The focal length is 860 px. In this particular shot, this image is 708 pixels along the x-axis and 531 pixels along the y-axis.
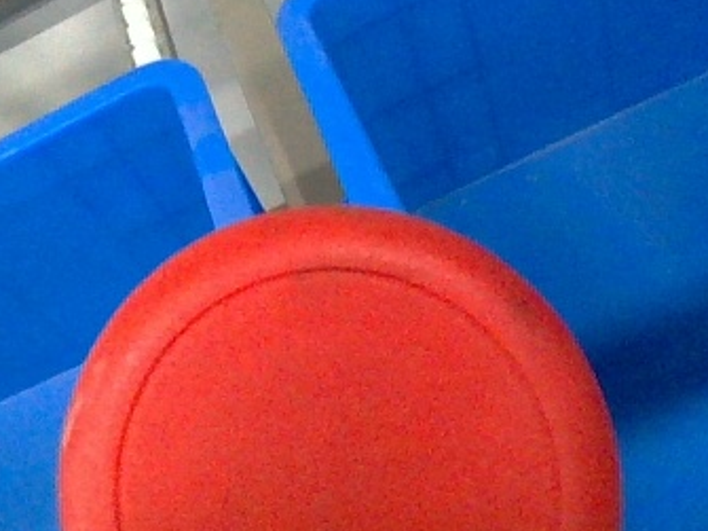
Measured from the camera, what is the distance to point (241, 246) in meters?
0.063

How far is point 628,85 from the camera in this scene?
459 millimetres

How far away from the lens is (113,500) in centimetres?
6.0

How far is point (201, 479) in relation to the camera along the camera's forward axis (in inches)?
2.38

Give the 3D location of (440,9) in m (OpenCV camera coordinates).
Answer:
(0.038, -0.114, 0.381)

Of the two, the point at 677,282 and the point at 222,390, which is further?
the point at 677,282

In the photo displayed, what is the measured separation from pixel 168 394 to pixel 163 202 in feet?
1.165

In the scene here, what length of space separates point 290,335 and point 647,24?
0.414 metres

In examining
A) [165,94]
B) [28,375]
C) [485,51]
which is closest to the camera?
[165,94]

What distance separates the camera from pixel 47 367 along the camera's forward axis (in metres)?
0.471

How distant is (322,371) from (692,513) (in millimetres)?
345

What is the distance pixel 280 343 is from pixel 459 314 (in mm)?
13

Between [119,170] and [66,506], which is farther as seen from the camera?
[119,170]

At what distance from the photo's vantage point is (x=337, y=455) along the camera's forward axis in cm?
6.2

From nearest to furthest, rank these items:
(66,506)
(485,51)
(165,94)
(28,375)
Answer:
(66,506) < (165,94) < (485,51) < (28,375)

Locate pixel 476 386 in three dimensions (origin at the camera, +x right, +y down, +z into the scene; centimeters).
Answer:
(0.9, 0.9, 6.3)

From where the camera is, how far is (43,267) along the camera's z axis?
1.354ft

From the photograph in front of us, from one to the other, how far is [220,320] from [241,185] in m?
0.252

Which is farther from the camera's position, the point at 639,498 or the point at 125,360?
the point at 639,498

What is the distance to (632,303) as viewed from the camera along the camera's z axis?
1.375 feet

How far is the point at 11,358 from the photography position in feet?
1.500

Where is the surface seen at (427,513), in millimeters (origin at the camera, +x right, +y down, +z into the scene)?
(5, 18, 62)
